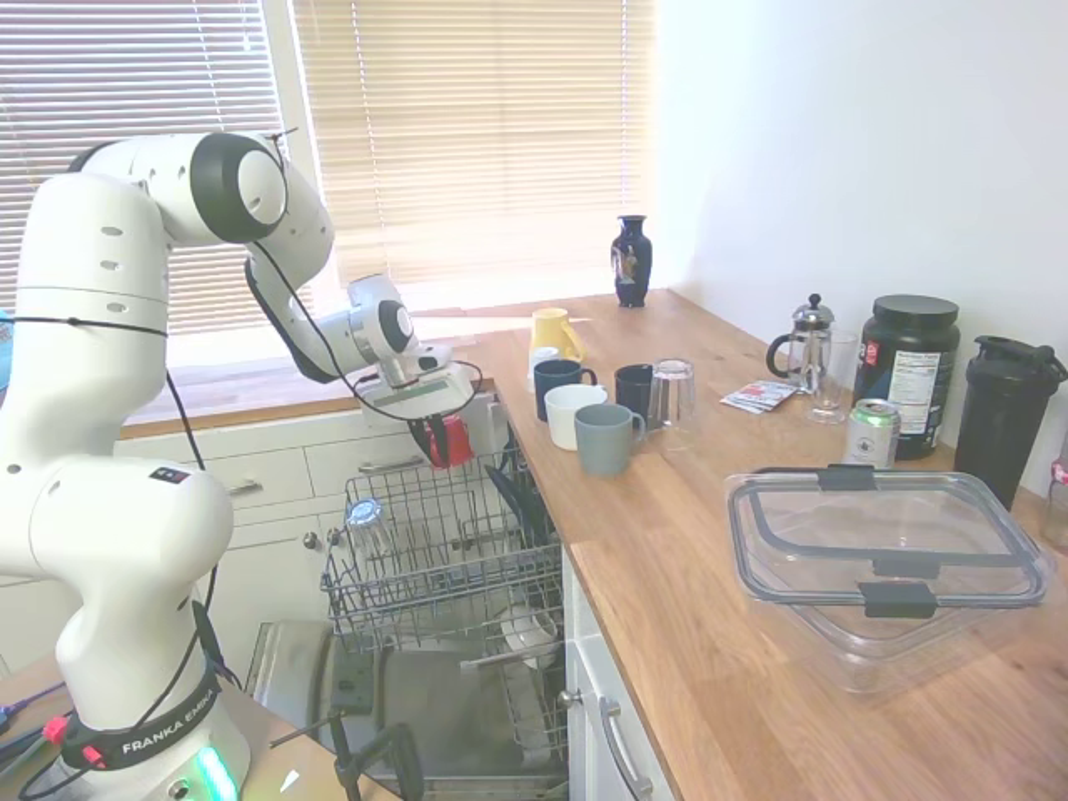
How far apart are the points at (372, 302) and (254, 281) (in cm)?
18.7
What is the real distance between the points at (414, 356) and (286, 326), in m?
0.228
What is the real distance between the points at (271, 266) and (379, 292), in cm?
24.2
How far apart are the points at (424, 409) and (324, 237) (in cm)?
40.6
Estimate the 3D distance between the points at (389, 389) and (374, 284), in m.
0.188
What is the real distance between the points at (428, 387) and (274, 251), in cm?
40.1
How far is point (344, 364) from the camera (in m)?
1.001
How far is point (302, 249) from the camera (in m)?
0.786
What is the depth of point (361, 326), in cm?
97.8
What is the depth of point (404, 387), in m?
1.131
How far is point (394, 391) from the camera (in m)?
1.136
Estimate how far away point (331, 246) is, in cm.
81.6
